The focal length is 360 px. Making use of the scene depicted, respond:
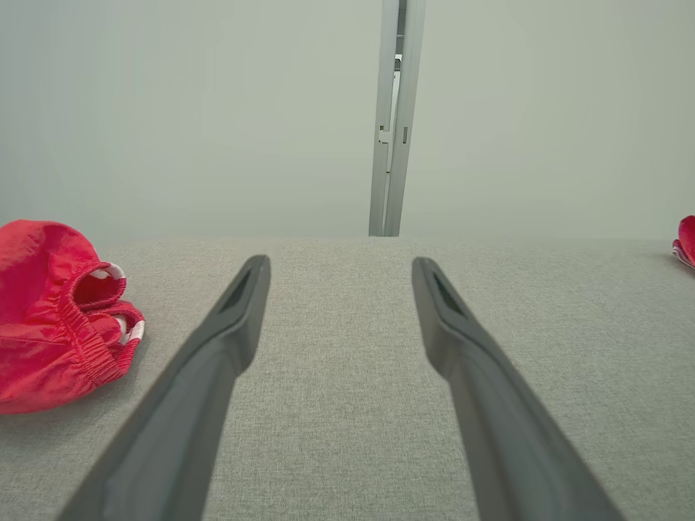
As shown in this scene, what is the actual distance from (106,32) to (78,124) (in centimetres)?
20.6

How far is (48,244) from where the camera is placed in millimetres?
298

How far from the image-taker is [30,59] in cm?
65.5

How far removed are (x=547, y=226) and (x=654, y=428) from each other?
743mm

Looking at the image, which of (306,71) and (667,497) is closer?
(667,497)

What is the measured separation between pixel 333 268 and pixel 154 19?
64.2 centimetres

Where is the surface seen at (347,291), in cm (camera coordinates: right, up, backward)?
(0.0, -3.5, -39.6)

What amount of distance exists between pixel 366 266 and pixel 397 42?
1.747 feet

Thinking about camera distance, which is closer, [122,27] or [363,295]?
[363,295]

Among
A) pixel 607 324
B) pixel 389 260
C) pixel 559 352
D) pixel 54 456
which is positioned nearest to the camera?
pixel 54 456

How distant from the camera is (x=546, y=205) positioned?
895mm

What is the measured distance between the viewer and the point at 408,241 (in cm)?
54.3

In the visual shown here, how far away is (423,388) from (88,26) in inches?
34.88

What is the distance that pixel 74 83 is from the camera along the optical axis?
684mm

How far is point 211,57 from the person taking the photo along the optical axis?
688 millimetres

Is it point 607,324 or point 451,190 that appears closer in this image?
point 607,324

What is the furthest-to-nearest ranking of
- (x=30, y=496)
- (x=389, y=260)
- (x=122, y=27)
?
(x=122, y=27), (x=389, y=260), (x=30, y=496)

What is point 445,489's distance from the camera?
0.743 feet

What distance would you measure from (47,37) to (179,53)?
27.1 centimetres

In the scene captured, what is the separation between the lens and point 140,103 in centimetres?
71.4

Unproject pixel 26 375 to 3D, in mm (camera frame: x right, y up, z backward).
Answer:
(-210, -76, -214)

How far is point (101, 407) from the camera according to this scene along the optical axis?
0.834ft

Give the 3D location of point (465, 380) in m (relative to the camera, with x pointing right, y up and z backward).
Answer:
(0.025, -0.026, -0.079)
